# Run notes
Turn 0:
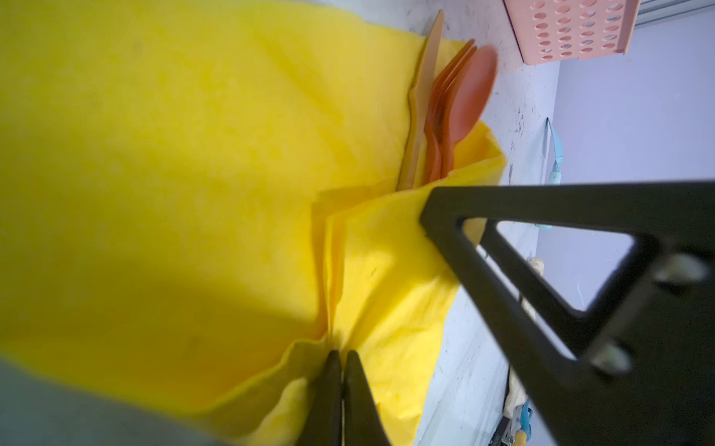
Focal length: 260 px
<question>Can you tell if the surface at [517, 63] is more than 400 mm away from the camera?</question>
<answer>no</answer>
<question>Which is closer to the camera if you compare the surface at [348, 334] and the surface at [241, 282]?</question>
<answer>the surface at [241, 282]</answer>
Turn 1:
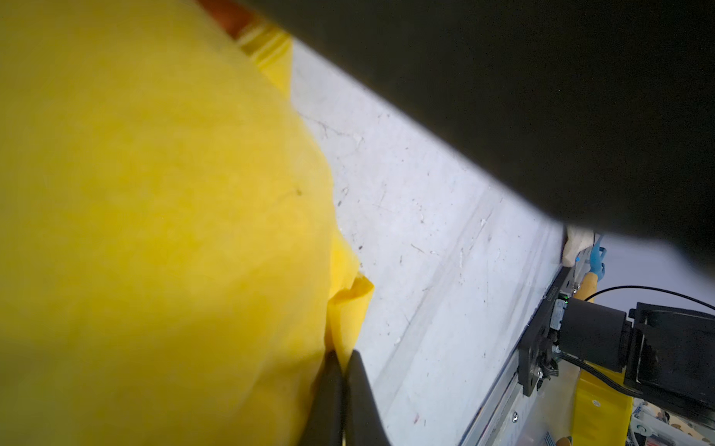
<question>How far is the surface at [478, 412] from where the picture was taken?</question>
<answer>222 mm</answer>
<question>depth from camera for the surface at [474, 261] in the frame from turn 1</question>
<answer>177 mm</answer>
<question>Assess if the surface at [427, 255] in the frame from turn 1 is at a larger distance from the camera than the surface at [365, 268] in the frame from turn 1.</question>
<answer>yes</answer>
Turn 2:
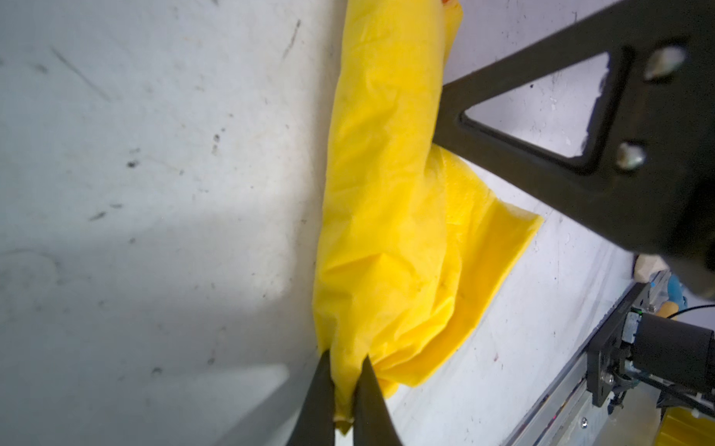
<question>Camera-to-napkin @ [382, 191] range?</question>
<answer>77 mm</answer>
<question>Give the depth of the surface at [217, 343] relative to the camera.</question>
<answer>78 mm</answer>
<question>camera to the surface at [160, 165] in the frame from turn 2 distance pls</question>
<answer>65 mm</answer>
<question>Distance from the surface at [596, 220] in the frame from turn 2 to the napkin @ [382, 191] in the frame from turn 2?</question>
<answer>65 mm</answer>
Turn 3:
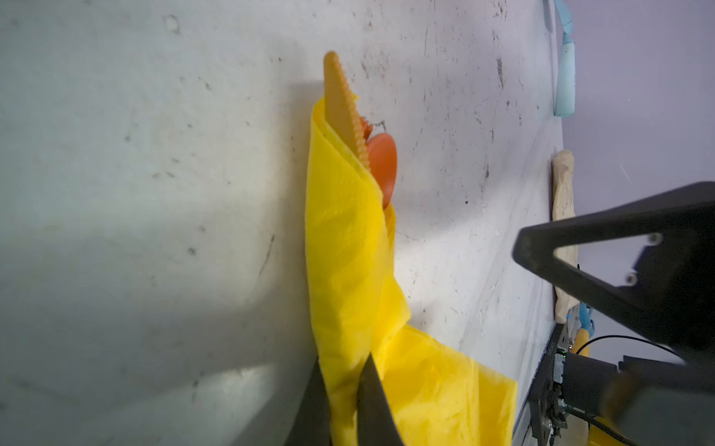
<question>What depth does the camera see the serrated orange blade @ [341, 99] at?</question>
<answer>74 mm</answer>
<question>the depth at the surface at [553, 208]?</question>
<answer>412 mm</answer>
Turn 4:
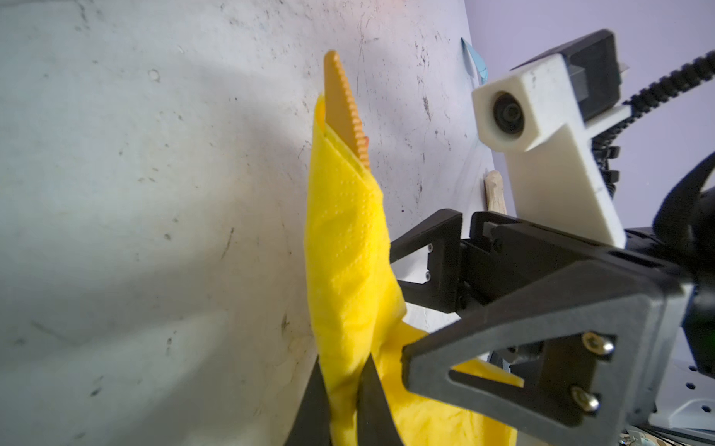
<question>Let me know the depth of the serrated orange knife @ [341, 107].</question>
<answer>76 mm</answer>
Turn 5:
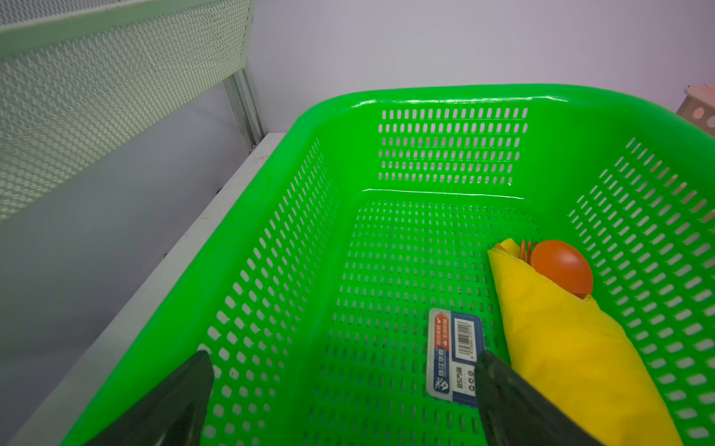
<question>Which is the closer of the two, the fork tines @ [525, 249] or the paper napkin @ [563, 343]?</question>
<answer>the paper napkin</answer>
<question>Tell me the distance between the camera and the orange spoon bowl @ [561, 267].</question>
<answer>215 mm</answer>
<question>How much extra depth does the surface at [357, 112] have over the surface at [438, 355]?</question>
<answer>73 mm</answer>
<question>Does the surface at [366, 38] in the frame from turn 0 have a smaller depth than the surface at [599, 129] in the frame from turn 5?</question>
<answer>yes</answer>
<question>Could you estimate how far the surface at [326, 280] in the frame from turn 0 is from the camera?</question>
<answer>87 mm</answer>
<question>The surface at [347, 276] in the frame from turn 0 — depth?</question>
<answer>90 mm</answer>
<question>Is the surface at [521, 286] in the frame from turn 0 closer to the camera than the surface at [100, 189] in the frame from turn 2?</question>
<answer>no</answer>
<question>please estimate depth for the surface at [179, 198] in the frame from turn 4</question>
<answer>98 mm</answer>
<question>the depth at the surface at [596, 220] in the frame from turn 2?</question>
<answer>82 mm</answer>
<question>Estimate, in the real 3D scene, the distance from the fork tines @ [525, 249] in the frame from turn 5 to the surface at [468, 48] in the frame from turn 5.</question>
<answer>258 mm</answer>
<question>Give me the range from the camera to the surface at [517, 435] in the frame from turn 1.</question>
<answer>310 mm</answer>
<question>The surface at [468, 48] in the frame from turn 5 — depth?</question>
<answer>346 mm</answer>
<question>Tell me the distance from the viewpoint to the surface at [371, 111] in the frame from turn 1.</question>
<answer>98 mm</answer>
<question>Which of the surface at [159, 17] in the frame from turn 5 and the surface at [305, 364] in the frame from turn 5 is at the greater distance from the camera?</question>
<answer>the surface at [305, 364] in the frame from turn 5</answer>
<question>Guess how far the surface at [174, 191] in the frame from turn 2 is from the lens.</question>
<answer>67 mm</answer>
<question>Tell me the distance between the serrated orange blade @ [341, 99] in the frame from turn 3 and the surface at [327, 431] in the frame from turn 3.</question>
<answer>81 mm</answer>
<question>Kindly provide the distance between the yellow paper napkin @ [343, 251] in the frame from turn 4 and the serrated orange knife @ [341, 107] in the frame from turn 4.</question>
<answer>40 mm</answer>
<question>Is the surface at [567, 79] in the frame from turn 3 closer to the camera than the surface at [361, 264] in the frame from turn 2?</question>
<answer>no</answer>
